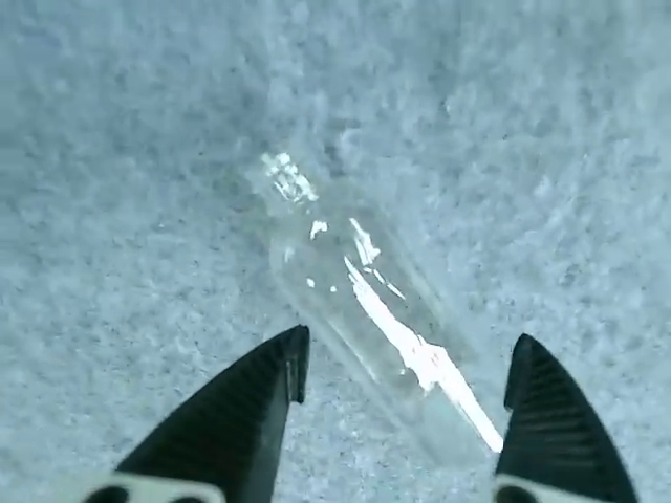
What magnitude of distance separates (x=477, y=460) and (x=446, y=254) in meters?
0.11

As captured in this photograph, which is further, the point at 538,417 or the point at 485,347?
the point at 485,347

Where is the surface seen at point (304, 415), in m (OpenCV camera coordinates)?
(-0.017, 0.065, 0.190)

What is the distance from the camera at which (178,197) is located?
0.473 feet

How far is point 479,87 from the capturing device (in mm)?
135

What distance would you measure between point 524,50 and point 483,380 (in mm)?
121

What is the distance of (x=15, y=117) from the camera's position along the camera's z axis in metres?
0.13

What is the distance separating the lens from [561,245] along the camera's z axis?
161mm

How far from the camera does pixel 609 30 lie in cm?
13.0

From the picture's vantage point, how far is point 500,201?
0.15m

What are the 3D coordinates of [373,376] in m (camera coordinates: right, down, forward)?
(0.010, 0.048, 0.182)

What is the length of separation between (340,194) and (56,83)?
83 mm

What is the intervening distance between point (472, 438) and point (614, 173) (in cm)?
12.1

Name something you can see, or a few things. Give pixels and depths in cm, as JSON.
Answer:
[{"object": "bare bottle", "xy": [367, 304], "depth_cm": 16.7}]

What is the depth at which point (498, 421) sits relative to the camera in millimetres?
198

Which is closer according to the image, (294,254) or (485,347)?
(294,254)

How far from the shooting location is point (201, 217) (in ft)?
0.48

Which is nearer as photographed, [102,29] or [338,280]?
[102,29]
